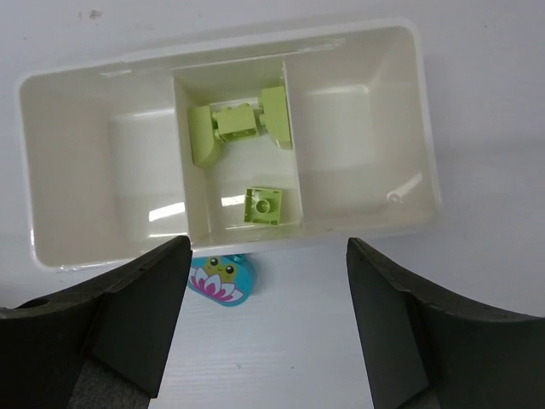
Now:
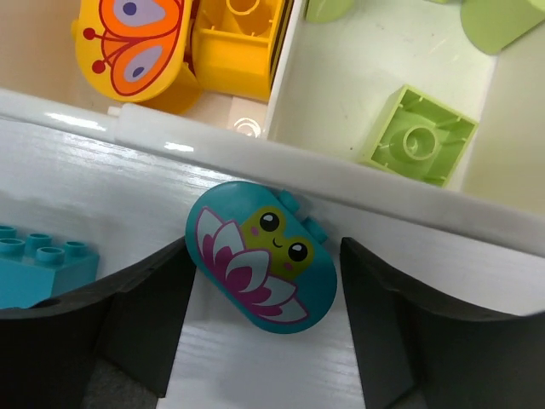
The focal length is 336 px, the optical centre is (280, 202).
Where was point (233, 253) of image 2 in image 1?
[204, 279]
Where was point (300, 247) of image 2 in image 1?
[230, 267]
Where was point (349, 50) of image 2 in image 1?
[227, 172]
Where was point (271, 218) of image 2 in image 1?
[214, 260]
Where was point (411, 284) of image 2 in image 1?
on the gripper
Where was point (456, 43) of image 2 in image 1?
[273, 149]
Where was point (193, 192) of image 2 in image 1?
hidden
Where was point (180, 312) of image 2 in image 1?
on the gripper
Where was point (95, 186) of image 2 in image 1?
hidden
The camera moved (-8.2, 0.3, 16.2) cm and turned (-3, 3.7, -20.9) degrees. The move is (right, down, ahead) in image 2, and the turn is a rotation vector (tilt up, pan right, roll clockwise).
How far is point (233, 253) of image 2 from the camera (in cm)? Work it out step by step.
Same point in image 1: (204, 279)
Lens distortion: small
Without the rotation = (204, 279) rotated by (3, -3.7, 20.9) degrees = (162, 226)
Disparity in x = 162 - 233 = -71 px
Pixels from centre = 162 - 280 = -118 px
Depth = (focal length · move right - pixels from centre · move ahead) / disparity = (336 · (-8.2) - (-118) · 16.2) / (-71) = (-2755.2 - (-1911.6)) / (-71) = -843.6 / (-71) = 11.9 cm
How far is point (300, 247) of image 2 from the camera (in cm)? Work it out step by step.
Same point in image 1: (230, 267)
Lens distortion: small
Without the rotation = (230, 267) rotated by (3, -3.7, 20.9) degrees = (192, 224)
Disparity in x = 192 - 300 = -108 px
Pixels from centre = 192 - 280 = -88 px
Depth = (focal length · move right - pixels from centre · move ahead) / disparity = (336 · (-8.2) - (-88) · 16.2) / (-108) = (-2755.2 - (-1425.6)) / (-108) = -1329.6 / (-108) = 12.3 cm
